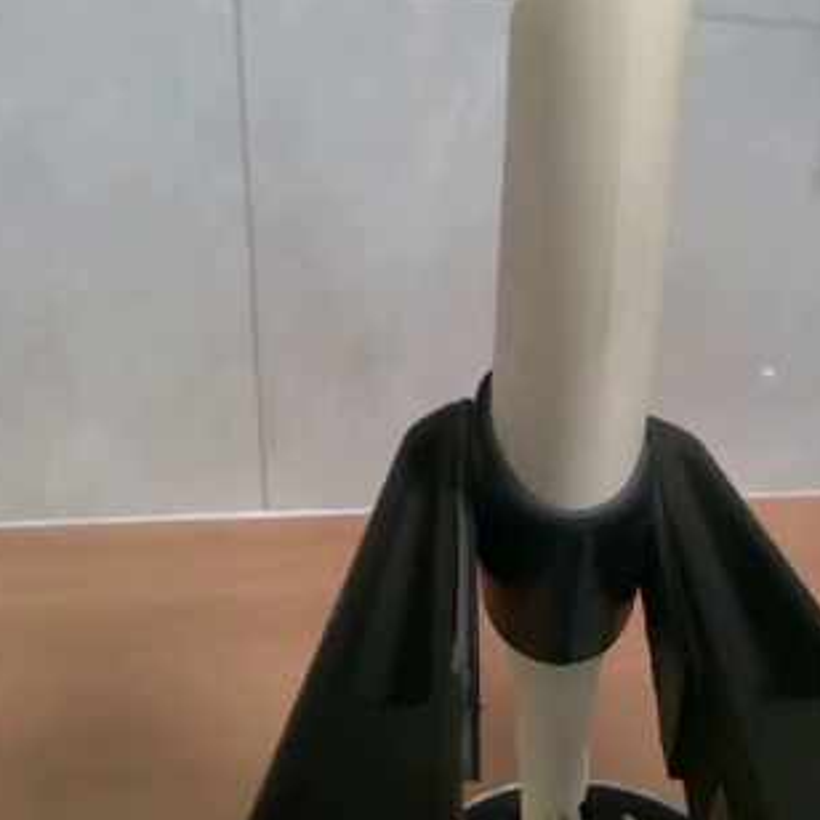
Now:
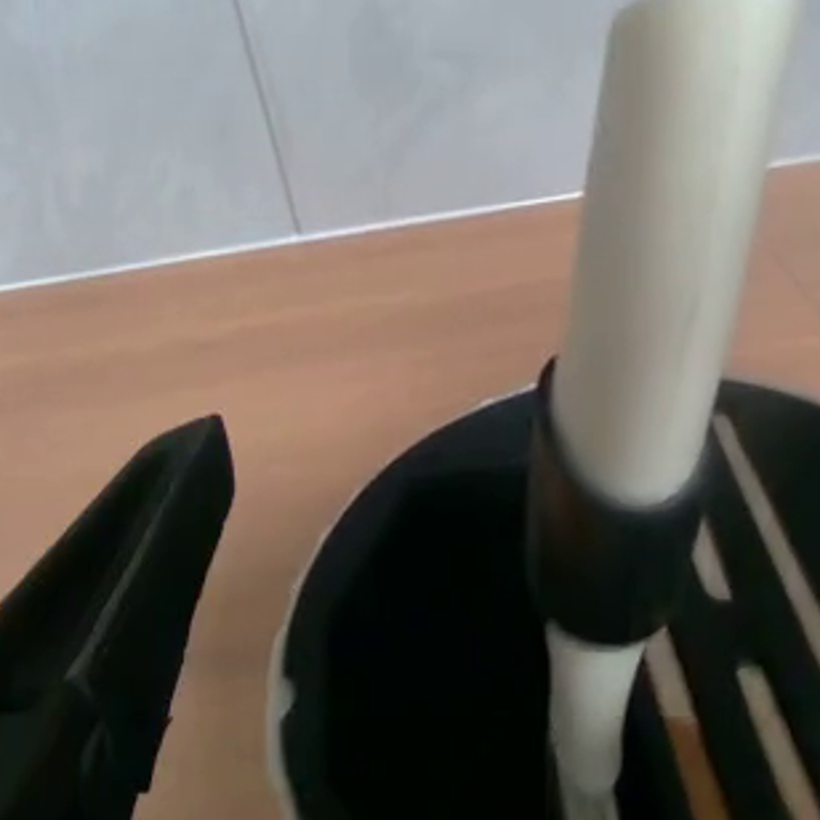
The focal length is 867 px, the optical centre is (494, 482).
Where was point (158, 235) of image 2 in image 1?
[135, 493]
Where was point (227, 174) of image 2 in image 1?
[209, 454]
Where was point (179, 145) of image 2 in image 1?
[175, 428]
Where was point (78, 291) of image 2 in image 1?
[58, 539]
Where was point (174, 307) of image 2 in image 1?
[147, 568]
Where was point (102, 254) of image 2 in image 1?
[81, 503]
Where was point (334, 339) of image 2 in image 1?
[288, 618]
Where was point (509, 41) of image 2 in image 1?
[463, 389]
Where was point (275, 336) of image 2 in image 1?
[237, 609]
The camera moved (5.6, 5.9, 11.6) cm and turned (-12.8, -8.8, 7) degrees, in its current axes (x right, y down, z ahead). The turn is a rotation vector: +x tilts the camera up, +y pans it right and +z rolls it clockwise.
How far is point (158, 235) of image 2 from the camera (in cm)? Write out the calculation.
Match in image 1: (135, 493)
Lens distortion: small
Corrected for the turn = (135, 493) rotated by (12.8, 8.8, -7) degrees = (271, 336)
Shift in x = 271 - 158 = 113 px
Pixels from centre = 271 - 494 = -223 px
Depth = (focal length * move right - pixels from centre * move ahead) / shift = (867 * 5.6 - (-223) * 11.6) / 113 = (4855.2 - (-2586.8)) / 113 = 7442 / 113 = 65.9 cm
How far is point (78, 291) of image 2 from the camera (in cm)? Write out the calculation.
Match in image 1: (58, 539)
Lens distortion: small
Corrected for the turn = (58, 539) rotated by (12.8, 8.8, -7) degrees = (211, 389)
Shift in x = 211 - 78 = 133 px
Pixels from centre = 211 - 494 = -283 px
Depth = (focal length * move right - pixels from centre * move ahead) / shift = (867 * 5.6 - (-283) * 11.6) / 133 = (4855.2 - (-3282.8)) / 133 = 8138 / 133 = 61.2 cm
